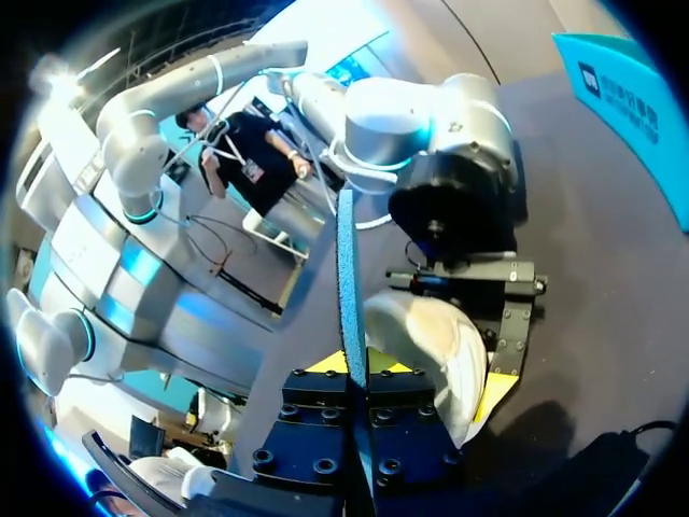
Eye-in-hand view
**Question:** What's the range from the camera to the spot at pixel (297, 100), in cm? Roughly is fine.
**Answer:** 35 cm

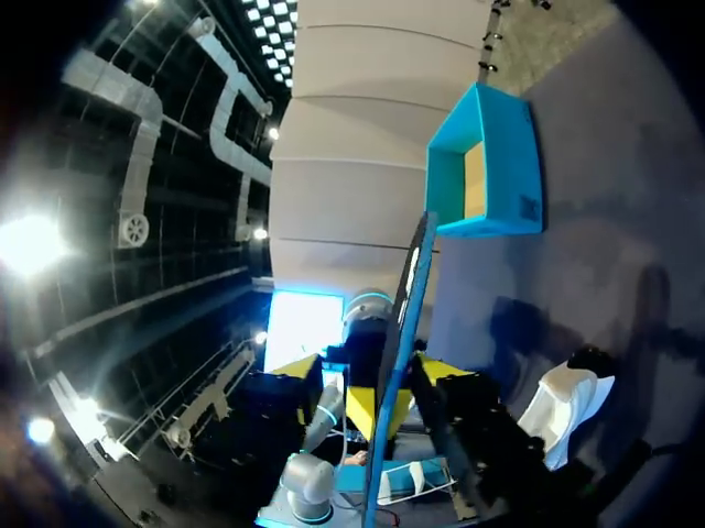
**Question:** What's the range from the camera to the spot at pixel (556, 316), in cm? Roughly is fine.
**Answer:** 29 cm

